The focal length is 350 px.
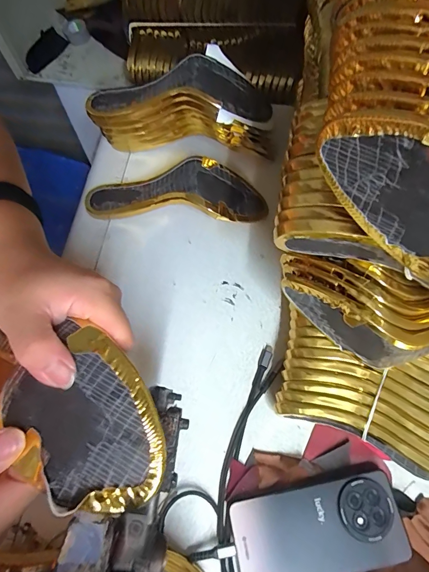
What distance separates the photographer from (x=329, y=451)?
1.227 feet

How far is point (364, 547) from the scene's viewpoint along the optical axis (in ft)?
1.07

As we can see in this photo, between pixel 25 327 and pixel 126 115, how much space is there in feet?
1.19

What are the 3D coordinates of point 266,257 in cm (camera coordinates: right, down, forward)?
(6.9, -3.8, 46.4)

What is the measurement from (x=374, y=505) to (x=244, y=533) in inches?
5.07

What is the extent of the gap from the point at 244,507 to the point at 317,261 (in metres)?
0.25

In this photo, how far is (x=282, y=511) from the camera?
13.41 inches

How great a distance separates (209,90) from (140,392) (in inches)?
14.95

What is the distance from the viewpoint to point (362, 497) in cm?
34.1

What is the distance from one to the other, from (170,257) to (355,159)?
30.3 centimetres

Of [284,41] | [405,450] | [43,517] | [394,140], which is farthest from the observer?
[284,41]

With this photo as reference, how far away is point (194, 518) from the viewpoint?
355 mm

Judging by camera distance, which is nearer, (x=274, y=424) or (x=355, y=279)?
(x=355, y=279)

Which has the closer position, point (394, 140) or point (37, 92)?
point (394, 140)

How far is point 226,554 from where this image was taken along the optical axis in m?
0.33

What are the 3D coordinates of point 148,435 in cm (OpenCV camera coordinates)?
(-3.9, 8.9, 20.7)

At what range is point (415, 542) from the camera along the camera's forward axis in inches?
13.23

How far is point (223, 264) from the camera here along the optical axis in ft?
1.50

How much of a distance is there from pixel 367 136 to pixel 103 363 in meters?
0.20

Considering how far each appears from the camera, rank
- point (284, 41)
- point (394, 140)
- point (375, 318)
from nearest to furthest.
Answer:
1. point (394, 140)
2. point (375, 318)
3. point (284, 41)

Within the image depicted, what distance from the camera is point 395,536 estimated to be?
0.33 meters

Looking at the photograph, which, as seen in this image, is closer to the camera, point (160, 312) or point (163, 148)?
point (160, 312)

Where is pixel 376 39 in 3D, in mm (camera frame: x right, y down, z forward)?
(96, -145, 205)
